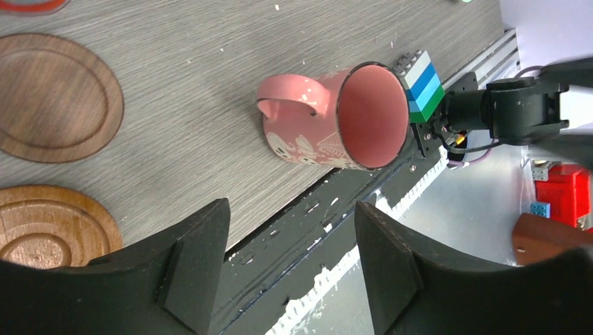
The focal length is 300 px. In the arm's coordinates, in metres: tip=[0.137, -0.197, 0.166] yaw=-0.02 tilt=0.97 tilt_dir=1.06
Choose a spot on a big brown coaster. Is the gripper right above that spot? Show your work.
Big brown coaster: pixel (60, 90)
Where the gripper would land: (195, 179)
Error right in the picture: about -0.096 m
Error up in the picture: about 0.069 m
Picture right, in the arm's axes = (cos(yaw), sin(yaw)) = (cos(-0.02), sin(-0.02)) = (1.000, -0.020)
Picture up, in the arm's axes = (-sin(yaw), cos(yaw)) = (0.020, 1.000)
Move = error right * picture right + error up * picture up = -0.096 * (1.000, -0.020) + 0.069 * (0.020, 1.000) = (-0.095, 0.071) m
Goal = tip + move = (0.137, -0.197) + (-0.095, 0.071) = (0.042, -0.126) m
Length of the move = sqrt((-0.095)^2 + 0.071^2) = 0.119 m
Lined up (within 0.02 m)? 0.119 >= 0.02, so no
